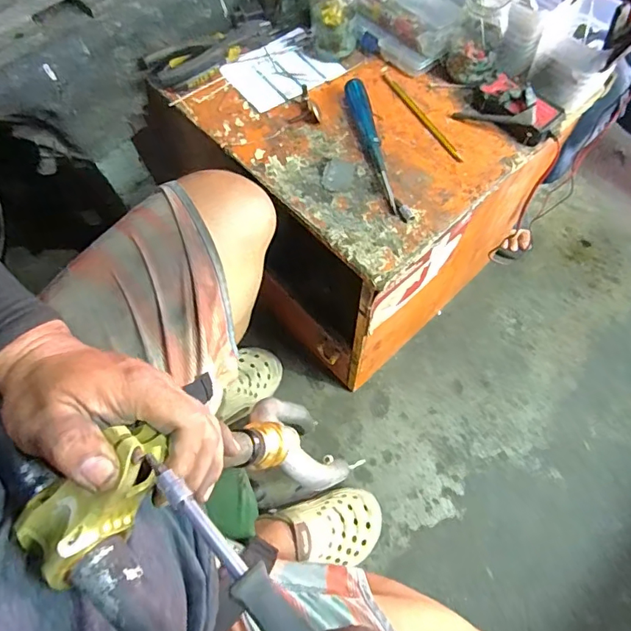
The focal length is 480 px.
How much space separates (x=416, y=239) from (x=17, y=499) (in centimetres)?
42.6

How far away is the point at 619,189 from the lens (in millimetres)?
1152

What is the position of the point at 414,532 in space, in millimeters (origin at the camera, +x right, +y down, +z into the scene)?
(180, 386, 853)

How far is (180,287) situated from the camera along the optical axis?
0.47 m

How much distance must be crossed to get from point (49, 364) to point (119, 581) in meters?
0.13

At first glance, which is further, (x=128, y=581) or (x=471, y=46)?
(x=471, y=46)

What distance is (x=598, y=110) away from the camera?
2.299 ft

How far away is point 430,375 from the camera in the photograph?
3.158 feet

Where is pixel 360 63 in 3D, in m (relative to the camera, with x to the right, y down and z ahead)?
(0.064, -0.352, 0.654)

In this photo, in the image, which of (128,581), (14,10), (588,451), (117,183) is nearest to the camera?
(128,581)

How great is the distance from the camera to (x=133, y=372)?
0.30 metres

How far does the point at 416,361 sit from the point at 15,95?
30.21 inches

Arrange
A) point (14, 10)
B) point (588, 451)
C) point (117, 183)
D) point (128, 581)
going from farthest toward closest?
point (588, 451) > point (117, 183) > point (14, 10) > point (128, 581)

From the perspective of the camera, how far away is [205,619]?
0.41 m

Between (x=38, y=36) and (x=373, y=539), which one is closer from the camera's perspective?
(x=38, y=36)

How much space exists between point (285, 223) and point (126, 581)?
75.0cm

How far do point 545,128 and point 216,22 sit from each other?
0.47 meters

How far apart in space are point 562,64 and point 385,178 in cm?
27.2

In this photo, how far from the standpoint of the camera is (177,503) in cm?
25.4

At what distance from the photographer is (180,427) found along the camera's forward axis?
293 mm

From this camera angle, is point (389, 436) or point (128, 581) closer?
point (128, 581)

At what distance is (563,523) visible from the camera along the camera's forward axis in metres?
0.85

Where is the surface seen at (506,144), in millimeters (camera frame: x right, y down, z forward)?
(245, -218, 589)
